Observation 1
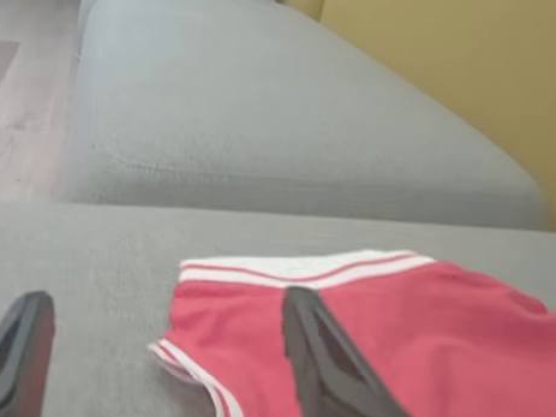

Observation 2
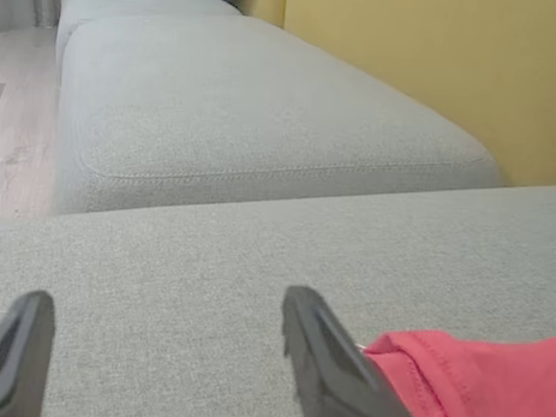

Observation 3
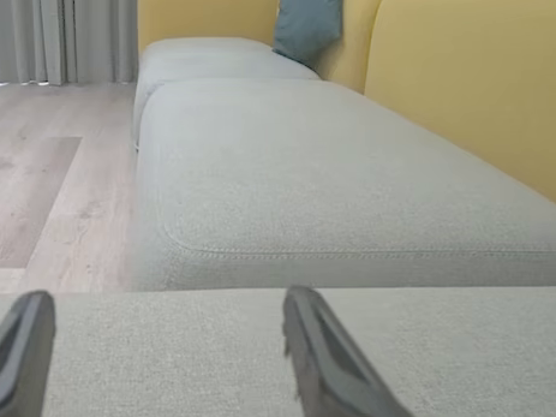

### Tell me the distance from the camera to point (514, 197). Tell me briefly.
The picture puts point (514, 197) at a depth of 84.1 cm.

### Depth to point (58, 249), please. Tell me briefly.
Point (58, 249) sits 137.7 cm from the camera.

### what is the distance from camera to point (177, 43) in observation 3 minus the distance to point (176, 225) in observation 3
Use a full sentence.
The depth of point (177, 43) in observation 3 exceeds that of point (176, 225) in observation 3 by 173.6 cm.

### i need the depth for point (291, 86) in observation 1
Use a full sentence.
Point (291, 86) in observation 1 appears at a camera distance of 80.9 cm.

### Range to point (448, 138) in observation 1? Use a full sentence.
Looking through the camera, point (448, 138) in observation 1 is about 79.0 cm away.

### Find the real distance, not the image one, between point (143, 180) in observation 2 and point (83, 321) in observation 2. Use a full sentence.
From point (143, 180) in observation 2 to point (83, 321) in observation 2 it is 34.5 cm.

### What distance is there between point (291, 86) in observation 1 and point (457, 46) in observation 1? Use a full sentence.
From point (291, 86) in observation 1 to point (457, 46) in observation 1 it is 36.9 cm.

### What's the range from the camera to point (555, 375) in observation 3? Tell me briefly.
Point (555, 375) in observation 3 sits 39.3 cm from the camera.

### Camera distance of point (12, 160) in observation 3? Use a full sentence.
The z-distance from the camera to point (12, 160) in observation 3 is 200.8 cm.

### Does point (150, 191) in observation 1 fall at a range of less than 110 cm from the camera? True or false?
true

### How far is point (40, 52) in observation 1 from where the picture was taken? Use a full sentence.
Point (40, 52) in observation 1 appears at a camera distance of 213.7 cm.

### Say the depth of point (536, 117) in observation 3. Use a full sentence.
The picture puts point (536, 117) in observation 3 at a depth of 98.9 cm.

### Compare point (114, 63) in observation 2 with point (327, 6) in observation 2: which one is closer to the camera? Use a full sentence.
Between point (327, 6) in observation 2 and point (114, 63) in observation 2, the nearer to the camera turns out to be point (114, 63) in observation 2.

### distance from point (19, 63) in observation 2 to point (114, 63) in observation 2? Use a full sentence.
Measured point to point, point (19, 63) in observation 2 and point (114, 63) in observation 2 are 188.0 cm apart.

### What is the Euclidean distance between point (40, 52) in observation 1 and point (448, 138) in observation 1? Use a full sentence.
A string stretched from point (40, 52) in observation 1 to point (448, 138) in observation 1 would measure 181.0 cm.

